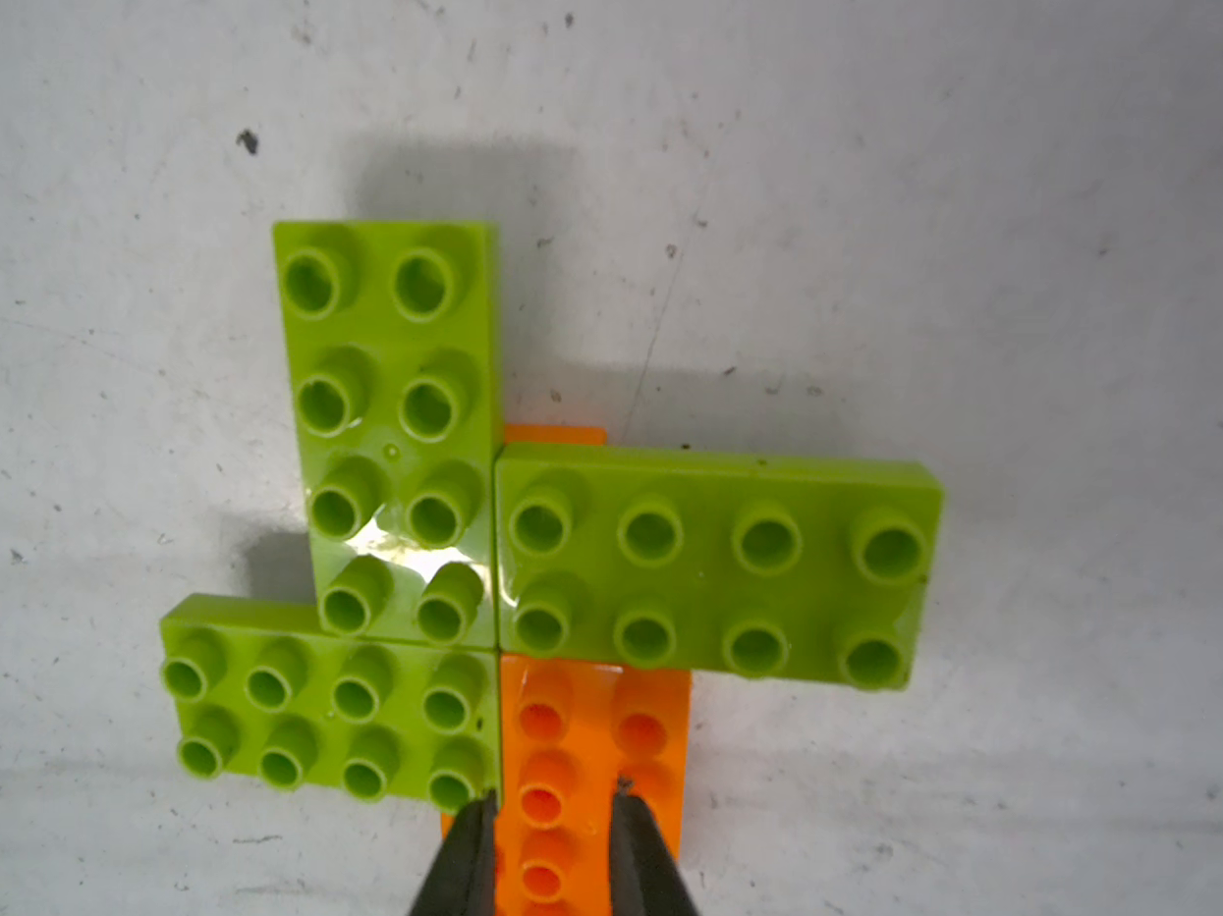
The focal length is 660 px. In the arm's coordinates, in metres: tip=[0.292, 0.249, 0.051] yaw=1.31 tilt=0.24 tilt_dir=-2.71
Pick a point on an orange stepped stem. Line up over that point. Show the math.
Orange stepped stem: at (587, 787)
Spot straight below the gripper: (580, 743)
Error right in the image ≈ 0.001 m
Error up in the image ≈ -0.009 m
Image right, in the arm's axes = (cos(yaw), sin(yaw)) = (cos(1.31), sin(1.31)) = (0.258, 0.966)
Image up, in the arm's axes = (-sin(yaw), cos(yaw)) = (-0.966, 0.258)
Move = error right · image right + error up · image up = 0.001 · (0.258, 0.966) + (-0.009) · (-0.966, 0.258) = (0.009, -0.001) m
New position = tip + move = (0.292, 0.249) + (0.009, -0.001) = (0.301, 0.248) m
Length of the move = √(0.009² + (-0.001)²) = 0.009 m
Lined up already (within 0.02 m)? 0.009 < 0.02, so yes
